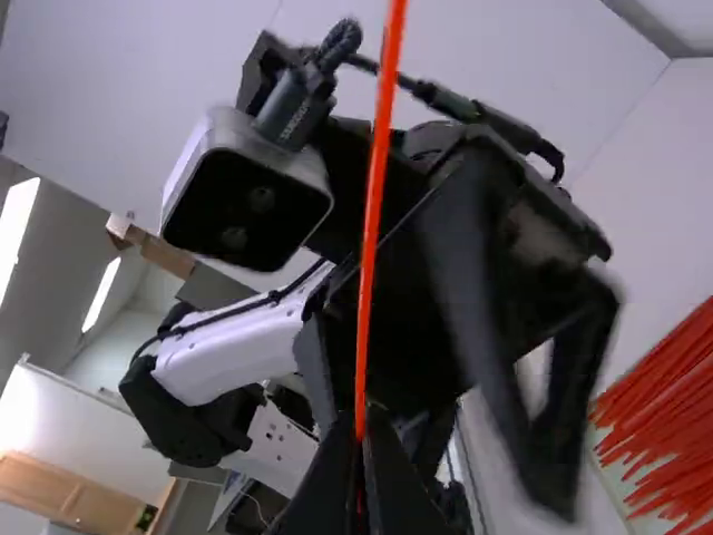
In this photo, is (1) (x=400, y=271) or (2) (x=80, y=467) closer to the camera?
(1) (x=400, y=271)

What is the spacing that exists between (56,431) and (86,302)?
1.152 m

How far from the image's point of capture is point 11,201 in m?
2.521

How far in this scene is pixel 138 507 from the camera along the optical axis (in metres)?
3.571

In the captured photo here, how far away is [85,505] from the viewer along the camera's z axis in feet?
11.352

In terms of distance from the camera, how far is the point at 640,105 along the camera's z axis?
0.751 meters

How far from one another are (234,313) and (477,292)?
27.8 centimetres

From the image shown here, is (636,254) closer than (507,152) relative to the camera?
No

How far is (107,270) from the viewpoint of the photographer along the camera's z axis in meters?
4.082

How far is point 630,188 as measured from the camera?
26.37 inches

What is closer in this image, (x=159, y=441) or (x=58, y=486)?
(x=159, y=441)

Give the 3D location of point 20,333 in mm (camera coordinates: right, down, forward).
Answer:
(-2607, 473, 3342)

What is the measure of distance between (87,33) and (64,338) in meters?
4.106

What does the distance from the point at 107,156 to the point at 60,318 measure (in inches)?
146.36

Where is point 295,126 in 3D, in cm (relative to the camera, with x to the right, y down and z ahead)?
(-1.9, -4.4, 13.2)

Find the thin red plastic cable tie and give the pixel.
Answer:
(380, 168)

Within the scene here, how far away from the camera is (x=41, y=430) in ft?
11.476

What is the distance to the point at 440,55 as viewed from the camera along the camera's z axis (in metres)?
0.736
